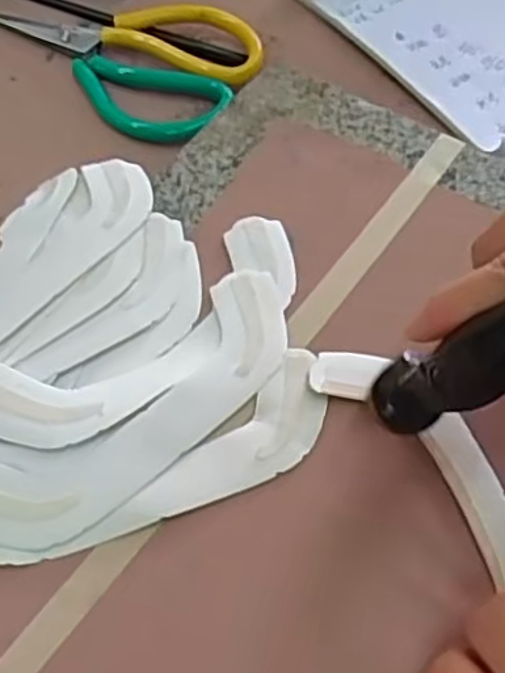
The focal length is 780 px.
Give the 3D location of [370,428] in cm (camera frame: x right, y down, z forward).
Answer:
(5.0, 3.9, 32.7)

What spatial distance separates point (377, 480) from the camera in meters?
0.316

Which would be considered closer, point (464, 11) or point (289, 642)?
point (289, 642)

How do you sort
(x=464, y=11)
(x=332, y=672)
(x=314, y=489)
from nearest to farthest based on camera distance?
1. (x=332, y=672)
2. (x=314, y=489)
3. (x=464, y=11)

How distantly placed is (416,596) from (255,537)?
0.065 m

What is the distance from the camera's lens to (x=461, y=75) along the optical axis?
468mm

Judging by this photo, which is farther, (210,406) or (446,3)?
(446,3)

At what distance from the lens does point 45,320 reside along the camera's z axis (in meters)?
0.340

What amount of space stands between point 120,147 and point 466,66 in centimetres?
21.1

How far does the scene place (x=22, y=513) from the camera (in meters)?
0.304

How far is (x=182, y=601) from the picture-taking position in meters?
0.295

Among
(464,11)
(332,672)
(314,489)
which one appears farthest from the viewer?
(464,11)

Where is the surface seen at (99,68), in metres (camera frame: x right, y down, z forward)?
(-0.093, -0.161, 0.481)

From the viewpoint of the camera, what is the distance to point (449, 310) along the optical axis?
256 millimetres

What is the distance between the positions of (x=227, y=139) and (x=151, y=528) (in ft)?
0.707

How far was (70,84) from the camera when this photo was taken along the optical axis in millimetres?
481

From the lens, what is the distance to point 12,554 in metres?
0.302

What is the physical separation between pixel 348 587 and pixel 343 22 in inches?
13.97

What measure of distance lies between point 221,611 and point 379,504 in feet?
0.246

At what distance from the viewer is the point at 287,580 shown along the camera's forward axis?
299 millimetres

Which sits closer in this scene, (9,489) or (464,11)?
(9,489)

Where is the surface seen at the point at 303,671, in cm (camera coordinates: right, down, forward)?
(1.9, 12.2, 28.2)

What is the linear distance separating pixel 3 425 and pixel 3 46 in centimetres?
29.5
